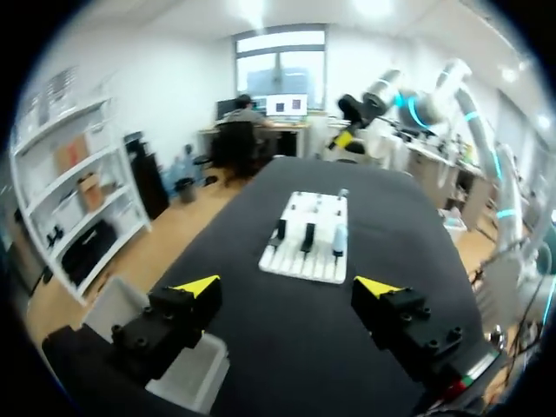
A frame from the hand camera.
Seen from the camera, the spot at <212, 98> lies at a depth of 2.45 m.
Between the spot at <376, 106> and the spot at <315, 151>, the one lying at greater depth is the spot at <315, 151>.
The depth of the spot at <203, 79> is 2.13 m.
